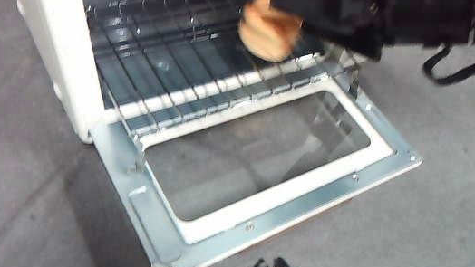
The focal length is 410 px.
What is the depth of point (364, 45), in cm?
36.6
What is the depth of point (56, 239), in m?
0.351
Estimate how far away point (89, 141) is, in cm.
38.0
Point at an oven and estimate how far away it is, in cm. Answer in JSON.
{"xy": [225, 145], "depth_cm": 44.4}
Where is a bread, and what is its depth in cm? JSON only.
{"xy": [269, 32], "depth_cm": 37.1}
